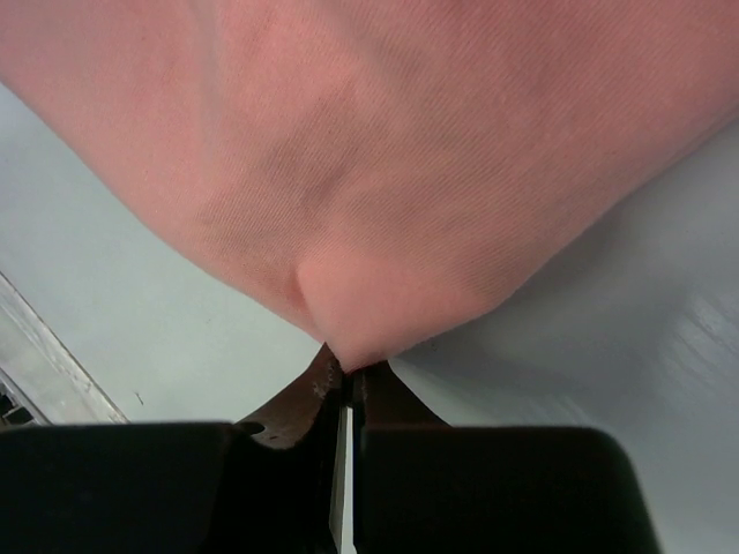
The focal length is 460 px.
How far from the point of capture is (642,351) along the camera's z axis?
0.325ft

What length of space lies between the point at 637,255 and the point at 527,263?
0.022 meters

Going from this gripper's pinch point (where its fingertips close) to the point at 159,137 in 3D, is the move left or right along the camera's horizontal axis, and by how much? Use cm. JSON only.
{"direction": "left", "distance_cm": 5.3}

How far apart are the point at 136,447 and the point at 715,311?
0.099 m

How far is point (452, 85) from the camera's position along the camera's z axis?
0.080 m

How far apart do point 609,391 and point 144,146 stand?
0.138 metres

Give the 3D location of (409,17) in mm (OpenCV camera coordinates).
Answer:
(6, -45, 77)

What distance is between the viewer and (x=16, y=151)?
26.0 cm

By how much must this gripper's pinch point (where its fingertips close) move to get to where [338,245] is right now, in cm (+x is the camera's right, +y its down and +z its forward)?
(-0.3, -2.8, -3.9)

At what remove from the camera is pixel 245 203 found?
0.382 feet

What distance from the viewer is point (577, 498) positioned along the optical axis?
0.031 m

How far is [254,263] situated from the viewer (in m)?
0.129

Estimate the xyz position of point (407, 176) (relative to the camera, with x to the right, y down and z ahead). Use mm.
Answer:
(7, -21, 92)

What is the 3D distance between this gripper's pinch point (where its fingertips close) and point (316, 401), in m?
0.061

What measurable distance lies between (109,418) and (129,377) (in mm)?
126

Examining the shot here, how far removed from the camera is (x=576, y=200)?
8.3 centimetres

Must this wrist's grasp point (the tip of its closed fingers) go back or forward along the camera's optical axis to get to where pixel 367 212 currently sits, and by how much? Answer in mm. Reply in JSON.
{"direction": "back", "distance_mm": 48}

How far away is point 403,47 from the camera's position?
8.0cm

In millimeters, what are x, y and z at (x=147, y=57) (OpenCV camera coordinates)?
(-58, -58, 117)

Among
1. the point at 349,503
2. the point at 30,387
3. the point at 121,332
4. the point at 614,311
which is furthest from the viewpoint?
the point at 30,387

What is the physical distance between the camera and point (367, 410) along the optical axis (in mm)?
83

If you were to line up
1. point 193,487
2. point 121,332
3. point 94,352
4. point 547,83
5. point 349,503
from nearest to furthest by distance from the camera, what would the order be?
1. point 193,487
2. point 349,503
3. point 547,83
4. point 121,332
5. point 94,352

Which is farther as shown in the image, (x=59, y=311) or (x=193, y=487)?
(x=59, y=311)

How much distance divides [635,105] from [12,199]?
36.9 cm

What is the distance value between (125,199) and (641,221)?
0.446ft

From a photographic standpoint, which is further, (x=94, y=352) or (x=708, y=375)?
(x=94, y=352)
